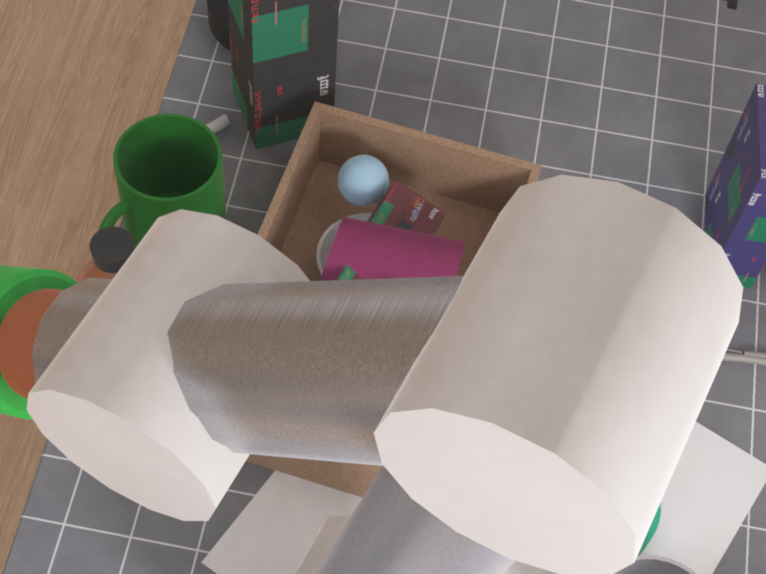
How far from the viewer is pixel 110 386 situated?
0.61 meters

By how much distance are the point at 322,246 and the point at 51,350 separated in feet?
1.61

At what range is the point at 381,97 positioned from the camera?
49.92 inches

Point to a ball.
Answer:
(363, 180)

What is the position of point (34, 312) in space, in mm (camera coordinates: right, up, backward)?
(-183, -14, -716)

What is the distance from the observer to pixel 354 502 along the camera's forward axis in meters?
1.06

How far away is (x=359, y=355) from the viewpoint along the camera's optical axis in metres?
0.54

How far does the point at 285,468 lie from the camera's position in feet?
3.48

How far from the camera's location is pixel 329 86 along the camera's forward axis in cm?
118.8

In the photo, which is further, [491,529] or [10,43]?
[10,43]

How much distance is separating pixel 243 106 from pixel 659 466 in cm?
81.3

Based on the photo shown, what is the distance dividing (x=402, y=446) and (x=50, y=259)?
159.4 centimetres

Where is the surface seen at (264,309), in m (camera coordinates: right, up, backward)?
(-0.051, -0.010, -0.592)

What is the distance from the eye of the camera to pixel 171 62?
2219 millimetres

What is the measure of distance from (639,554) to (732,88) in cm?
48.7

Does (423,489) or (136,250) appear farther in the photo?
(136,250)

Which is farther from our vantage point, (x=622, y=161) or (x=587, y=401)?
(x=622, y=161)

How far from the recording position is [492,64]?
129.6cm
